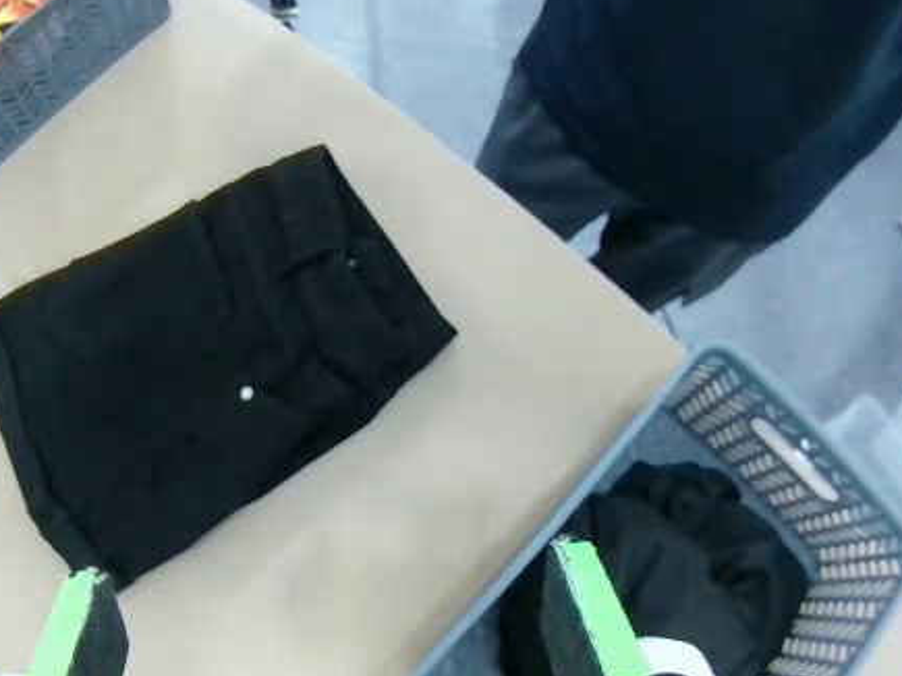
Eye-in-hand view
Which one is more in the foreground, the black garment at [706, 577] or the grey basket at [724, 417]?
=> The black garment
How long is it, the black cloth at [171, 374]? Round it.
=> 33 cm
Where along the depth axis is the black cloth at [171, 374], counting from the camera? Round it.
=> 53 cm
